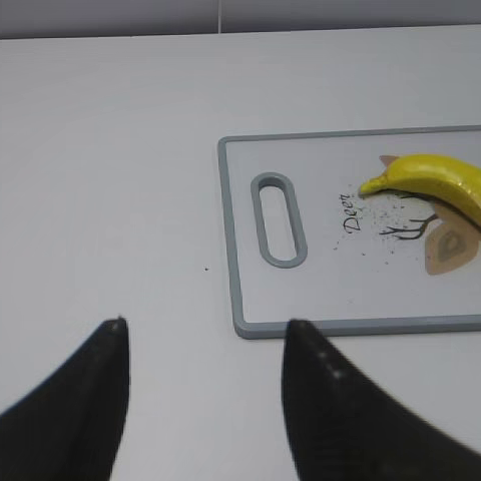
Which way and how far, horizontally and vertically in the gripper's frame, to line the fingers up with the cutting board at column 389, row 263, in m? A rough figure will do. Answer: right: 0.15 m, then down: 0.10 m
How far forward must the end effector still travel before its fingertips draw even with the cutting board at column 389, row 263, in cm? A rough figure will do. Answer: 27 cm
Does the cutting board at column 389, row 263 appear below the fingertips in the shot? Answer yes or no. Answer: no
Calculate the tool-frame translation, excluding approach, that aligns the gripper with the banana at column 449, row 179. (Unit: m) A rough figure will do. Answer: right: 0.21 m, then down: 0.04 m
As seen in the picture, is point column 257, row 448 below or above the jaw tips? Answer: below
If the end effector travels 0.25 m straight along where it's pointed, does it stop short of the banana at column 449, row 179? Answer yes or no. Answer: yes
